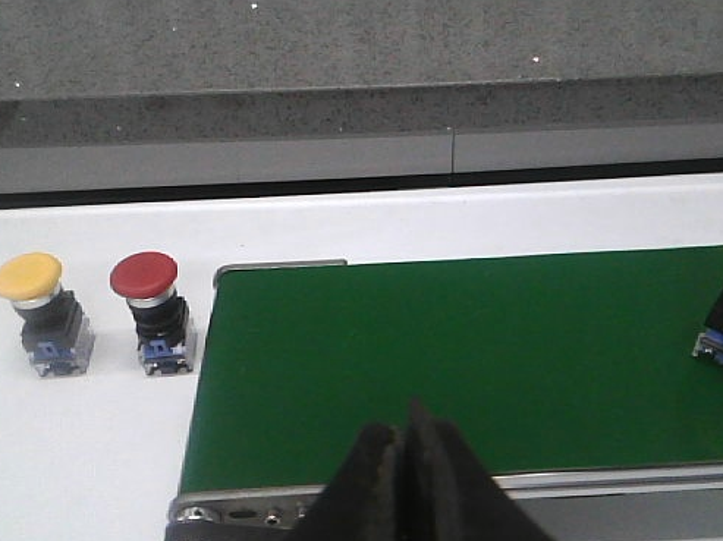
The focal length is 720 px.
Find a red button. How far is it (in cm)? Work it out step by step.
Pixel: (141, 276)
Opposite edges: (110, 275), (176, 275)
Span in the image = 176 - 110 = 66 px
Real span ≈ 3.8 cm
Distance = focal length · real span / span in the image = 720 · 3.8 / 66 = 41.5 cm
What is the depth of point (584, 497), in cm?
34.3
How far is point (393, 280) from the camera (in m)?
0.423
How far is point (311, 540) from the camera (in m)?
0.080
